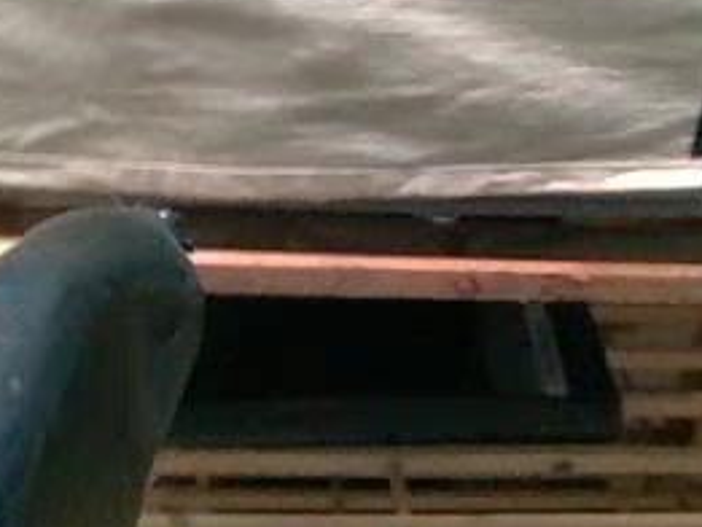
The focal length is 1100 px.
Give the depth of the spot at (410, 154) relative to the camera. About 39.0cm.
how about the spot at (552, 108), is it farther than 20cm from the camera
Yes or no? Yes
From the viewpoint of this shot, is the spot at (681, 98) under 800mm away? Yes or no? Yes
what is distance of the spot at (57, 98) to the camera It's about 35.9cm away.
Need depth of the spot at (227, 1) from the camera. It's 34.4cm away.
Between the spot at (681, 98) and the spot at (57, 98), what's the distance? Just about 22.2cm.
